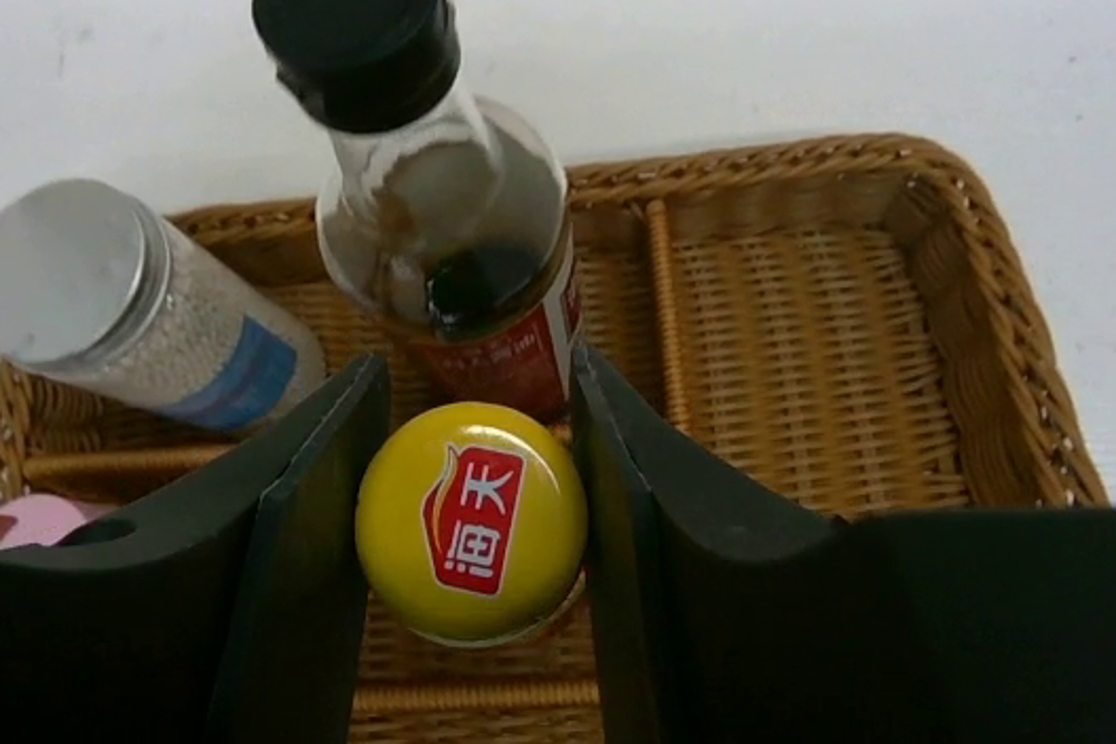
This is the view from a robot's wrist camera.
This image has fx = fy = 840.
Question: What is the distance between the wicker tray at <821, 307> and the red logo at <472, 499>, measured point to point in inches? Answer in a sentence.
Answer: The wicker tray at <821, 307> and the red logo at <472, 499> are 11.2 inches apart.

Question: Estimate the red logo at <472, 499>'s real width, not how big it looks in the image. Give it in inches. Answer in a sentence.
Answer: Measured across, the red logo at <472, 499> comes to 0.4 inches.

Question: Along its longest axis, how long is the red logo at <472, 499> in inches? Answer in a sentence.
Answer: At full length, the red logo at <472, 499> measures close to 0.7 inches.

